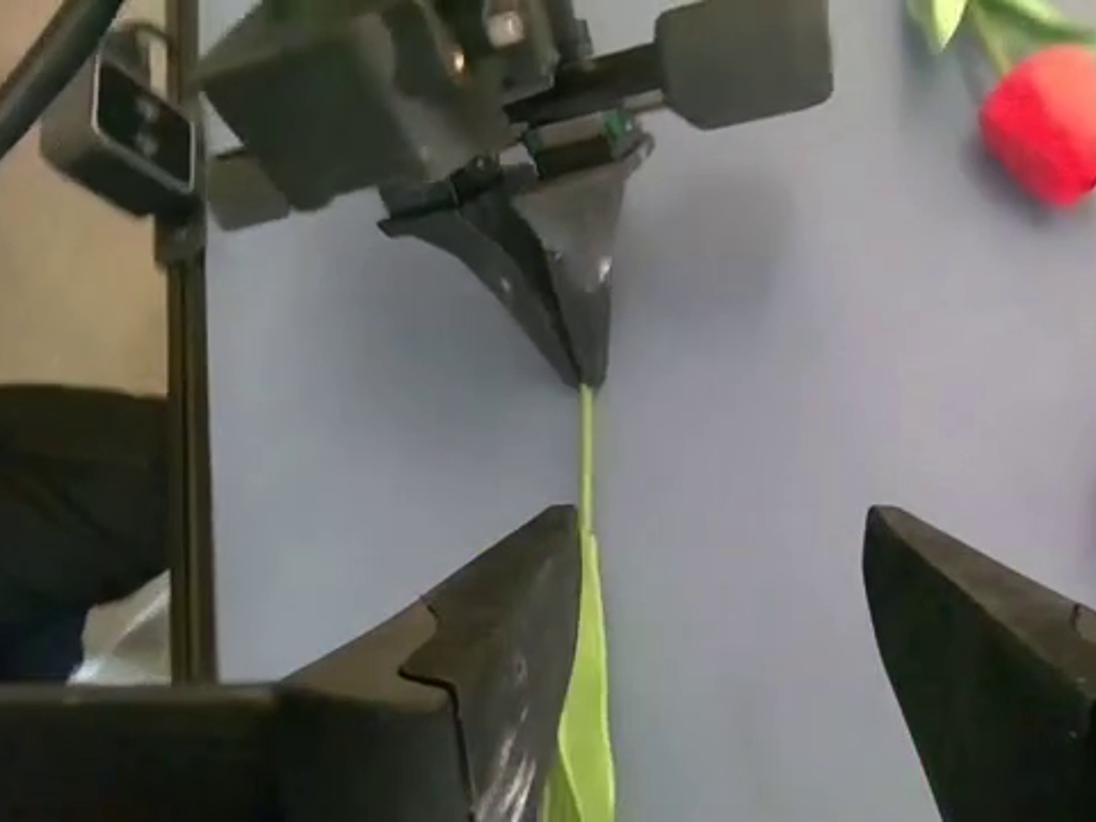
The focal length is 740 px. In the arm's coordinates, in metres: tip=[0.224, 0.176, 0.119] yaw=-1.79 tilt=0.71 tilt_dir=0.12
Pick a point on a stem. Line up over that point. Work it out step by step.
Stem: at (998, 46)
Spot straight below the gripper: (804, 596)
Gap right in the image ≈ 0.077 m
Gap up in the image ≈ 0.182 m
Image right, in the arm's axes = (cos(yaw), sin(yaw)) = (cos(-1.79), sin(-1.79)) = (-0.217, -0.976)
Image up, in the arm's axes = (-sin(yaw), cos(yaw)) = (0.976, -0.217)
Move = gap right * image right + gap up * image up = 0.077 * (-0.217, -0.976) + 0.182 * (0.976, -0.217) = (0.161, -0.115) m
Target = tip + move = (0.224, 0.176) + (0.161, -0.115) = (0.385, 0.061) m
Length of the move = sqrt(0.161^2 + (-0.115)^2) = 0.198 m
Lined up before moving (within 0.02 m)? 0.198 >= 0.02, so no
